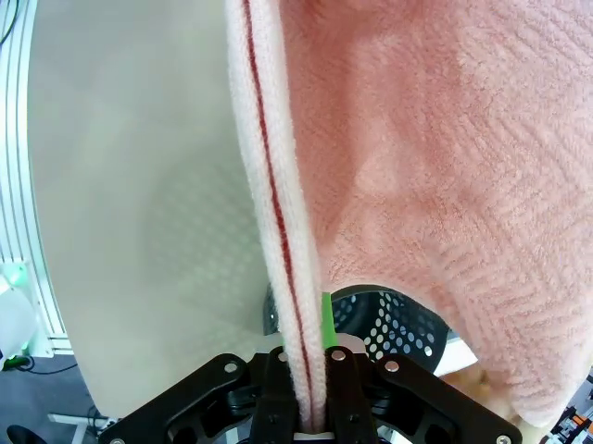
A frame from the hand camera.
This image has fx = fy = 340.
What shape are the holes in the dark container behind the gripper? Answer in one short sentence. The holes are round.
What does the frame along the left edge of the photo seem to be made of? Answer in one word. Metal
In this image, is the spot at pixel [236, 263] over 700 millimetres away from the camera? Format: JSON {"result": false}
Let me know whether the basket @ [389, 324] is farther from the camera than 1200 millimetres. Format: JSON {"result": false}
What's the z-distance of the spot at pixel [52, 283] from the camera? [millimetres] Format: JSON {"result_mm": 449}
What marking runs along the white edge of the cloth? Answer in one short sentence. A dark red stripe runs along the white edge.
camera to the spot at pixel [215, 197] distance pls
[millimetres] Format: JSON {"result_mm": 484}
